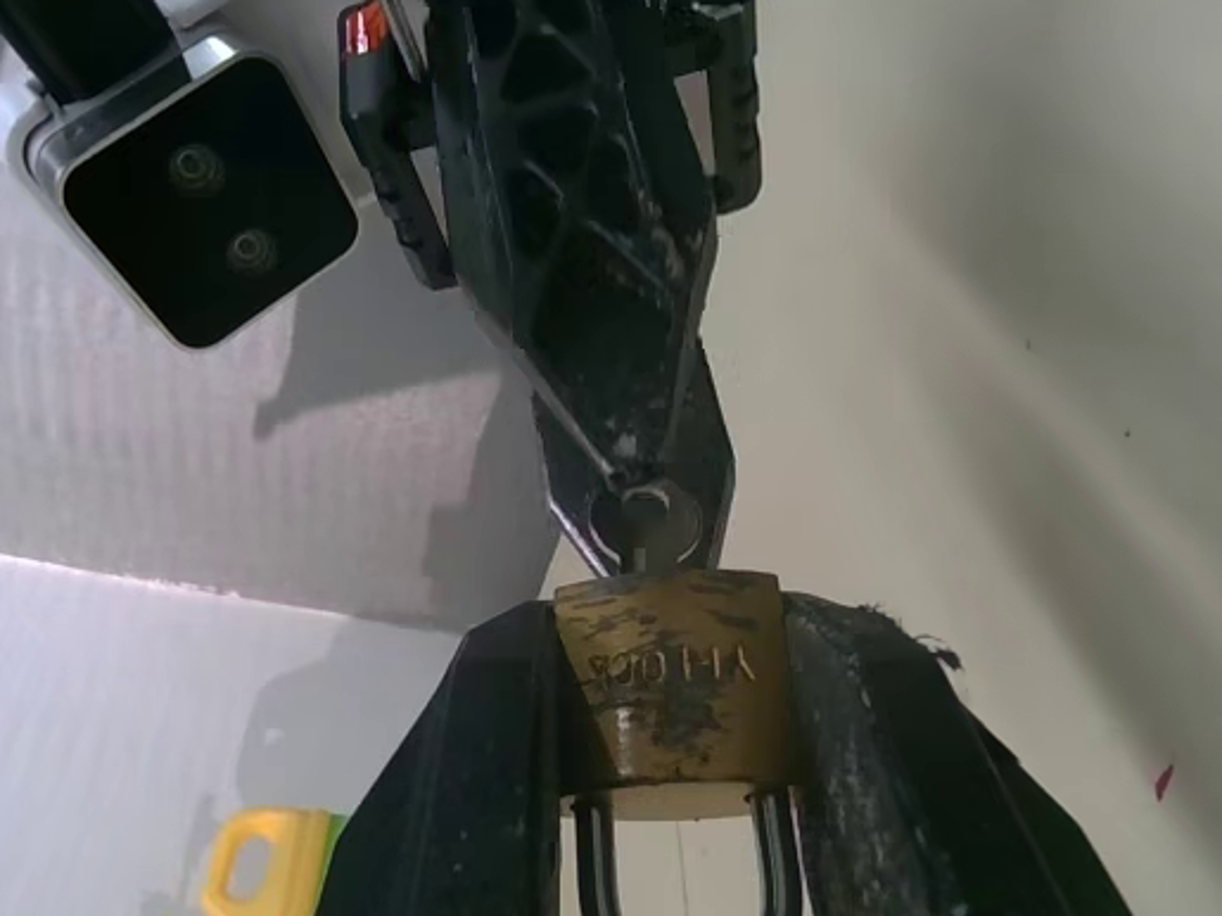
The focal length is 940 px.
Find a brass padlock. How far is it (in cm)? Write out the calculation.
Position in the image: (679, 717)
Edge pixels: (575, 704), (788, 686)
Size in pixels = √((788 − 575)² + (704 − 686)²) = 214 px
Real size ≈ 2.0 cm
Distance from the camera = focal length × real size ÷ size in pixels = 940 × 2.0 ÷ 214 = 8.8 cm
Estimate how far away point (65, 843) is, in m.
0.614
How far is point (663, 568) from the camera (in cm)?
10.6
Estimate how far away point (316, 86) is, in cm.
14.5
